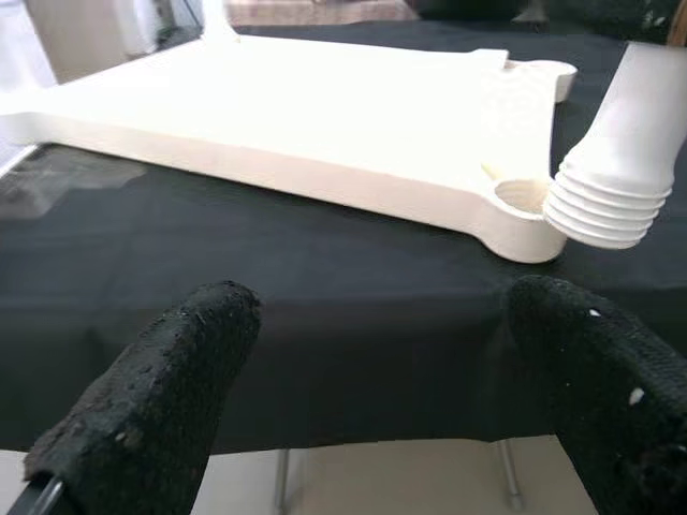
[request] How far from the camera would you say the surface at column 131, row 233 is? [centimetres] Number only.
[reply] 29.7
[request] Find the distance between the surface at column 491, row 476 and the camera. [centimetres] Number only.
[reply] 80.9
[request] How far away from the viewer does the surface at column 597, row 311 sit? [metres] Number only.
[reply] 0.078
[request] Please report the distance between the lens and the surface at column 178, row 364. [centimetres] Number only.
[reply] 6.8
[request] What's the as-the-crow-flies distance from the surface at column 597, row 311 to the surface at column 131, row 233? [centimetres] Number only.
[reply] 29.4
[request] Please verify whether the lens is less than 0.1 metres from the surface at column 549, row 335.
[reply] Yes
